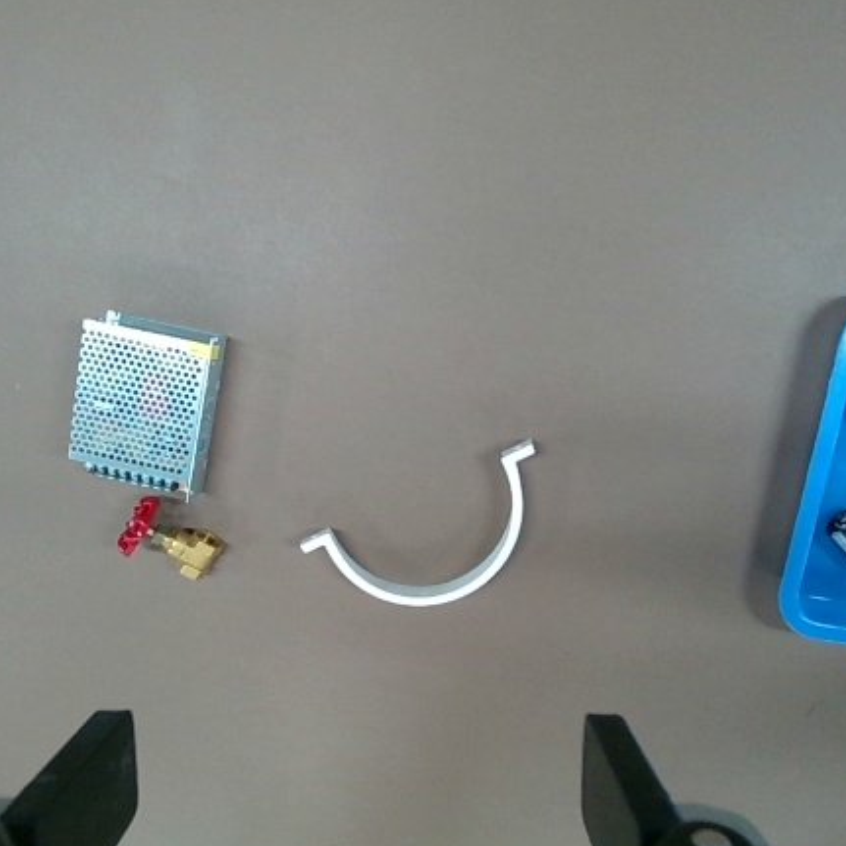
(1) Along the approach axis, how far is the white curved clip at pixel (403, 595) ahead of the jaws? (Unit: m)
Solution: 0.439
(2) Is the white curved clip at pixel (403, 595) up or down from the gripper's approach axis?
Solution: down
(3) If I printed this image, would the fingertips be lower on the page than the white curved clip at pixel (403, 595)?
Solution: yes
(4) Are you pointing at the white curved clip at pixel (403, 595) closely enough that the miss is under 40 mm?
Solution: no
